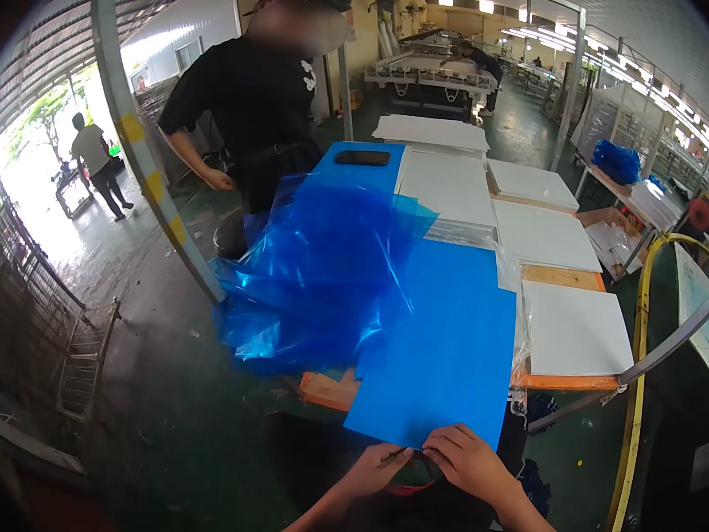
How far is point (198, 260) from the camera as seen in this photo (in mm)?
428

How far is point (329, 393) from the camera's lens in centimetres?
100.9

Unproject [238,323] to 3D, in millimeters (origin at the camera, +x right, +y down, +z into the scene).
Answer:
(-225, 109, 482)

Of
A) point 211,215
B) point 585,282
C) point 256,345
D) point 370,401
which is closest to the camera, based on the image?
point 370,401

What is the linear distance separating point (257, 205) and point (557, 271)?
0.86 m

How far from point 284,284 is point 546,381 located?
572 millimetres

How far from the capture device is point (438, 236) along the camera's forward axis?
60.1cm

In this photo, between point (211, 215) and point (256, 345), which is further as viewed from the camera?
point (211, 215)

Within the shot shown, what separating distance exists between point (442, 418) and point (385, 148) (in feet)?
2.52

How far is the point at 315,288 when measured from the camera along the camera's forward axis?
18.13 inches

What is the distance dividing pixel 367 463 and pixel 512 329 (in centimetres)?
35.6

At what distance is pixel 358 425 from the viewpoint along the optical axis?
367mm

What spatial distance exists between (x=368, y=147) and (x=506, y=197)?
50.8cm

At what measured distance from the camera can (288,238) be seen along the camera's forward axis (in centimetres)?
53.0

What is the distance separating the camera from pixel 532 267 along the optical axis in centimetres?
59.6

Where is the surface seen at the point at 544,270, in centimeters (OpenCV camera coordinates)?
(50.3, 0.8, 59.2)

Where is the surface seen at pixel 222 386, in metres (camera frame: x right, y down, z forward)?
(-0.669, 0.597, 1.151)

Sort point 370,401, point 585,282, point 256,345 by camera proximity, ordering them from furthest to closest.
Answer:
1. point 585,282
2. point 256,345
3. point 370,401

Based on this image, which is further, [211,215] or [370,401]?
[211,215]

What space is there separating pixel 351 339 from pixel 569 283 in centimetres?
61.1

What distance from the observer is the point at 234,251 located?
2.834 feet

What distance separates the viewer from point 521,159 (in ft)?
7.96
